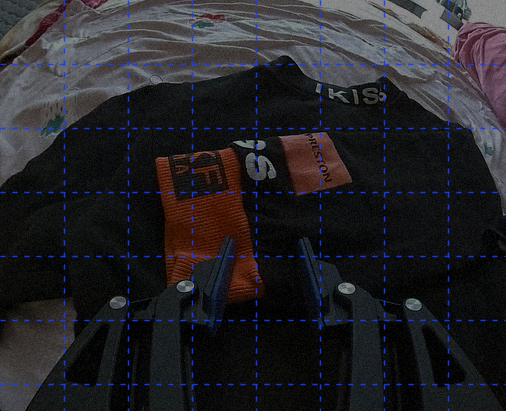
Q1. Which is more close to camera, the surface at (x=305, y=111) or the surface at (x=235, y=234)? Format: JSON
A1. {"value": "surface at (x=235, y=234)"}

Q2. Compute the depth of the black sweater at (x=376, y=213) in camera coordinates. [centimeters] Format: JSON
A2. {"value_cm": 13.5}

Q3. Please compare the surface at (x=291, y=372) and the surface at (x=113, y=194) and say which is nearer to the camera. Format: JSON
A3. {"value": "surface at (x=291, y=372)"}

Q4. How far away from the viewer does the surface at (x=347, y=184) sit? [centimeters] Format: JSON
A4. {"value_cm": 14.4}

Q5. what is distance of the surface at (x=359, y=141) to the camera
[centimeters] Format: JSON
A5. {"value_cm": 16.7}

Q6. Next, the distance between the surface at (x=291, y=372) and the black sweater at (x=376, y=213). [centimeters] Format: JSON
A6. {"value_cm": 10.9}

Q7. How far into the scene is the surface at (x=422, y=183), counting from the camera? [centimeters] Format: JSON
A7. {"value_cm": 15.4}

